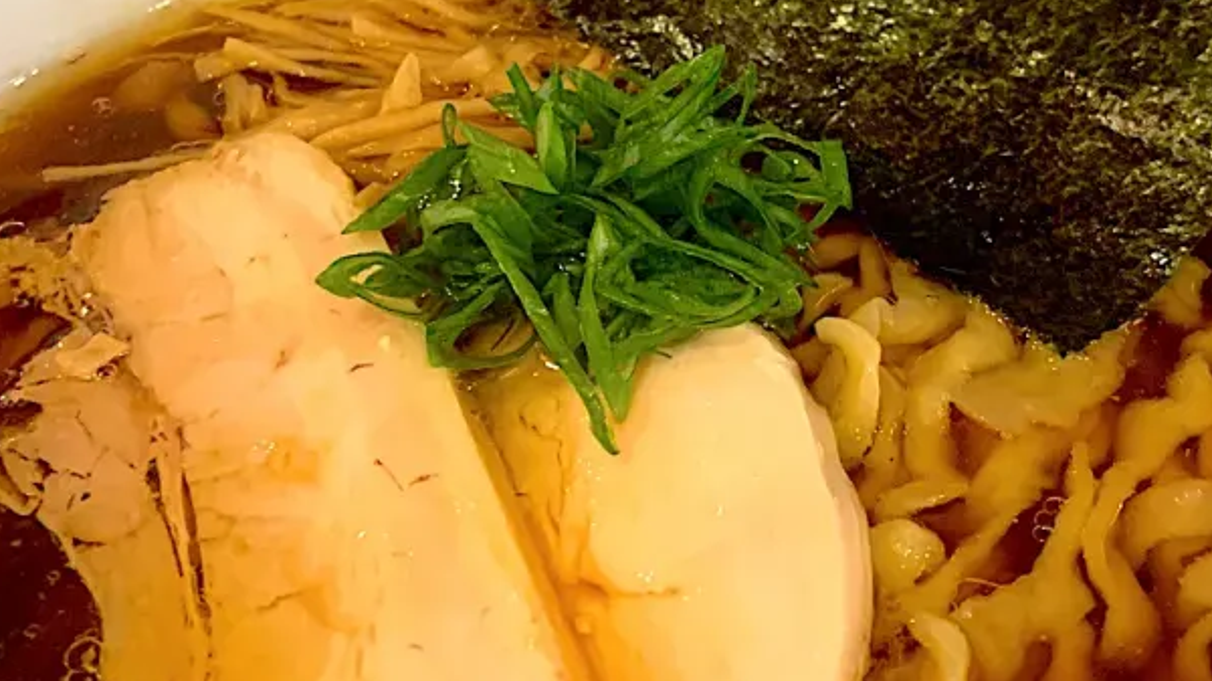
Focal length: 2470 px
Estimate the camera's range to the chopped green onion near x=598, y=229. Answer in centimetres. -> 28.3 cm.
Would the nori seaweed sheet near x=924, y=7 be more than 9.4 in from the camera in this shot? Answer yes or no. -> Yes.
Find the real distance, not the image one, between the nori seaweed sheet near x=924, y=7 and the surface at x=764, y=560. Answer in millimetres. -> 86 mm.
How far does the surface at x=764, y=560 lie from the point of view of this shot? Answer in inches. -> 10.6 in.
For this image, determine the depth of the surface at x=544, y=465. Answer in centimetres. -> 28.3 cm.
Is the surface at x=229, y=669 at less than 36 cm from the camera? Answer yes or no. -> Yes.
